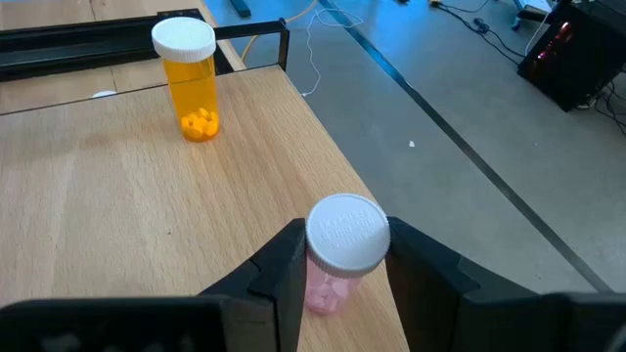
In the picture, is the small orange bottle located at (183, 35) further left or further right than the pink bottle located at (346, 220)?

Left.

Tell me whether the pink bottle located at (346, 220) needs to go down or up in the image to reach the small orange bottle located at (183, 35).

Up.

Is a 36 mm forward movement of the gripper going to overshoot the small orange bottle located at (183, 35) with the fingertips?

No.

